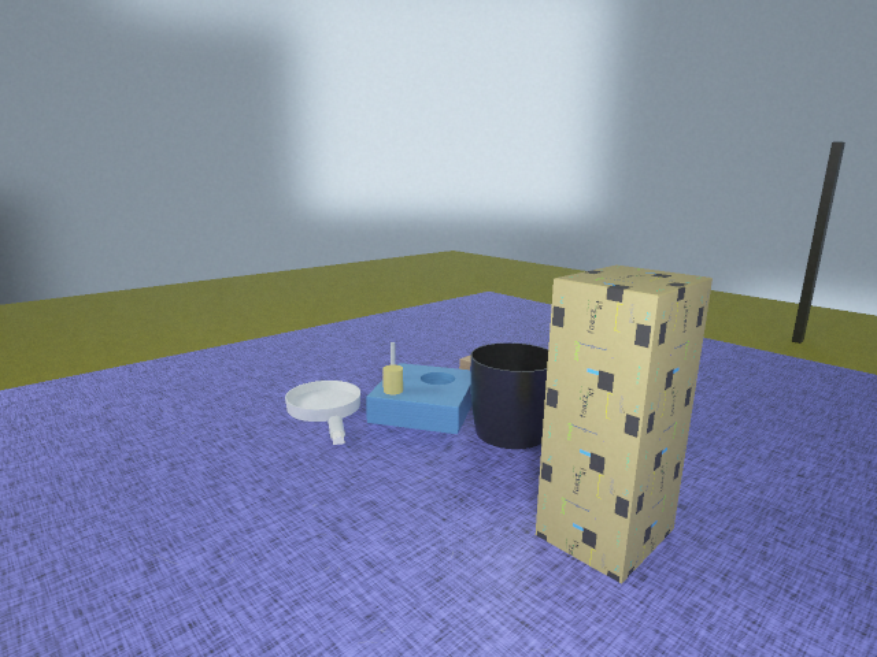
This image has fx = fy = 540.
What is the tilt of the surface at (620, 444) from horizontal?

~90 deg

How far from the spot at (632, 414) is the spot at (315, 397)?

~0.434 m

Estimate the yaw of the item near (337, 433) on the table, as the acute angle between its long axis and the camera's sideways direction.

~76 deg

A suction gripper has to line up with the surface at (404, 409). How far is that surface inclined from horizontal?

~90 deg

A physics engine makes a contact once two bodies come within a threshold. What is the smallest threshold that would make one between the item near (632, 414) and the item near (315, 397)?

~0.282 m

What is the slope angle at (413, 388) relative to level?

~1 deg

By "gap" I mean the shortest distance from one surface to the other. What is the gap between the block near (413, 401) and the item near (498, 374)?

~0.011 m

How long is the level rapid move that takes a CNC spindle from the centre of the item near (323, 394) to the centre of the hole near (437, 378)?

~0.141 m

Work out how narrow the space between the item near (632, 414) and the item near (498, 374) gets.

~0.084 m

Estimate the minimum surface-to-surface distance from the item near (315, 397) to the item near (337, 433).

~0.010 m

